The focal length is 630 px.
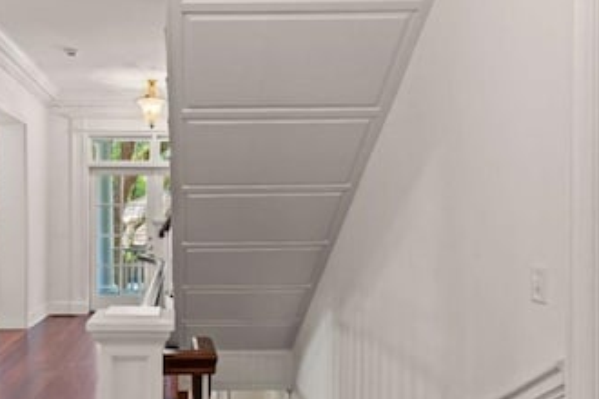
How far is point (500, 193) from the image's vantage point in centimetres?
212

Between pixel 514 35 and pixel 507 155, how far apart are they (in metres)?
0.36

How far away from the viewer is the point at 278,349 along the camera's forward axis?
204 inches

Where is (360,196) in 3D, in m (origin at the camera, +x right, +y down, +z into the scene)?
(0.31, -0.01, 3.48)

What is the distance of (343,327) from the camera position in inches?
149

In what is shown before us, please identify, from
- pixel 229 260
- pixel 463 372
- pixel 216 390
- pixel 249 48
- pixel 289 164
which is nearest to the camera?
pixel 463 372

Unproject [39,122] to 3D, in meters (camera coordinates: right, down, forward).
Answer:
(-3.02, -0.91, 6.99)

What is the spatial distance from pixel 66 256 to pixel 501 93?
21.1ft

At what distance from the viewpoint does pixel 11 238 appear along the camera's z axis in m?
6.44

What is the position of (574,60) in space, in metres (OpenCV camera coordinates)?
(0.67, -0.34, 1.73)

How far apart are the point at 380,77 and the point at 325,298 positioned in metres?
1.71

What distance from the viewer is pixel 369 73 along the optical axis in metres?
2.96

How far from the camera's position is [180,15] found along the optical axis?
2.62 metres

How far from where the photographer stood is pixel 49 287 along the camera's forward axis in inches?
290

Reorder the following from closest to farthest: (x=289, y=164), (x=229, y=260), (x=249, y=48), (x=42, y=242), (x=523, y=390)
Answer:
(x=523, y=390) < (x=249, y=48) < (x=289, y=164) < (x=229, y=260) < (x=42, y=242)

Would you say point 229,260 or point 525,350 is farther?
point 229,260

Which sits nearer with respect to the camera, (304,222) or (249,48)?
(249,48)

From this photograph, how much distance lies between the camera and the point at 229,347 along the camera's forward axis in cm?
505

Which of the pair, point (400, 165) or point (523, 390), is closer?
point (523, 390)

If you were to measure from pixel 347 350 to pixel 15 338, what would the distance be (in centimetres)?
388

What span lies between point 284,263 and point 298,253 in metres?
0.15

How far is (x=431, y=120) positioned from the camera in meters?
2.67

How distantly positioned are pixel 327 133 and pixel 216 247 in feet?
3.55
